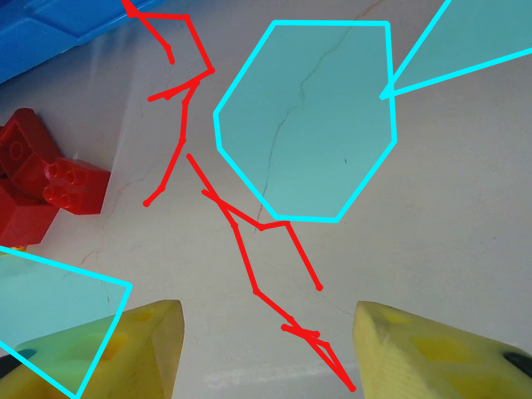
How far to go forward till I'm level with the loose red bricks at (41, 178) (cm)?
13.9
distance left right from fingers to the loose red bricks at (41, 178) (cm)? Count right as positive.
-15.9
